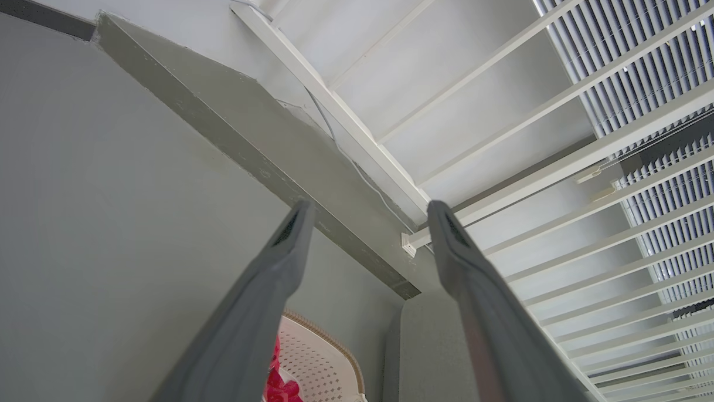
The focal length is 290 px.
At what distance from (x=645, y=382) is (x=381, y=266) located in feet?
4.986

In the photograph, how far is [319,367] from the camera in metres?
0.533

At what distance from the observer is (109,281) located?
0.422m

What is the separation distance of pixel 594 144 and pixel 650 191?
1.135ft

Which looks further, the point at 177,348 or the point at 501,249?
the point at 501,249

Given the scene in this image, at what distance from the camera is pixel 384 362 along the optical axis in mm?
728

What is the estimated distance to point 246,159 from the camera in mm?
716

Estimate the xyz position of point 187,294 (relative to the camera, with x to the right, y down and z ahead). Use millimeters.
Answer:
(-293, 163, 497)

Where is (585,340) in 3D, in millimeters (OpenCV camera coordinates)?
(1029, 629, 1251)

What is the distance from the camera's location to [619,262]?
109.1 centimetres

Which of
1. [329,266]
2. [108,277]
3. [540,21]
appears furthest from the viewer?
[329,266]

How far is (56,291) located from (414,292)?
0.874m

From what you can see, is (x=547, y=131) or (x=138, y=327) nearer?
(x=138, y=327)

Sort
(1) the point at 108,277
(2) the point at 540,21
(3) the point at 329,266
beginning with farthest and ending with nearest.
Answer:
(3) the point at 329,266, (2) the point at 540,21, (1) the point at 108,277

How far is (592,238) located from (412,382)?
3.153 ft

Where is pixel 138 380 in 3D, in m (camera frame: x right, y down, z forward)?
(-0.306, 0.252, 0.393)

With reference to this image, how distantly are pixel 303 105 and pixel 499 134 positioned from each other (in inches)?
24.37

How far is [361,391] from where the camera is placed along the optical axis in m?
0.495

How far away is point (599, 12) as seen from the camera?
59.8 centimetres

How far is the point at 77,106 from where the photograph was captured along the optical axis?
0.497 meters

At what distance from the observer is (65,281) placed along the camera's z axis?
15.06 inches

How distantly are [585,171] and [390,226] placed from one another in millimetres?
673

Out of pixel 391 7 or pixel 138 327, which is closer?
pixel 138 327
